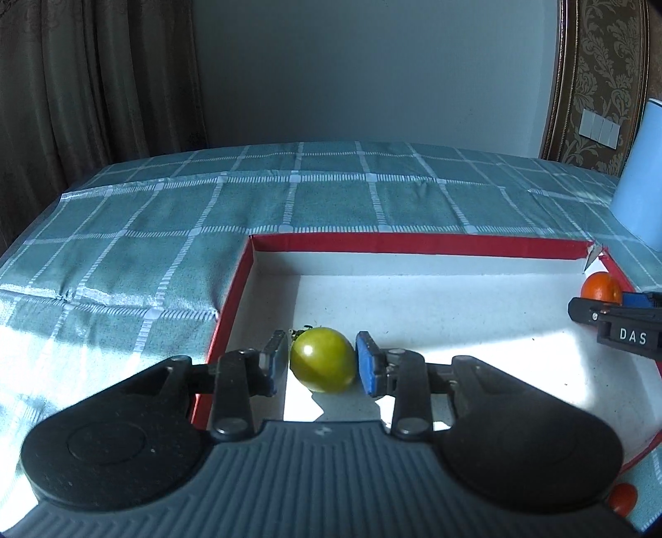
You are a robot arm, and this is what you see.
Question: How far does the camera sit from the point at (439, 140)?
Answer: 924 millimeters

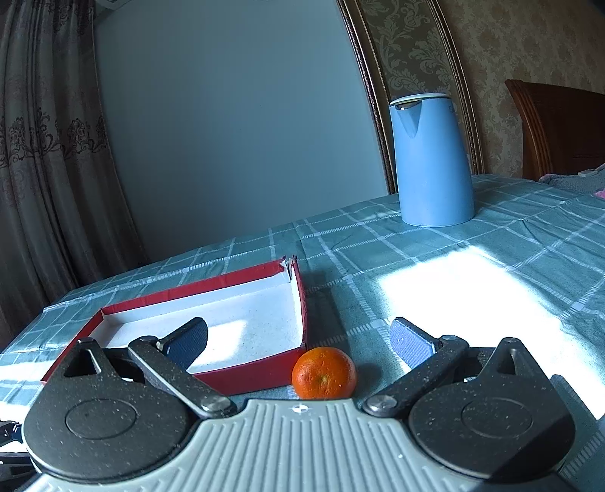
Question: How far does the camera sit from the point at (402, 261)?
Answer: 350 millimeters

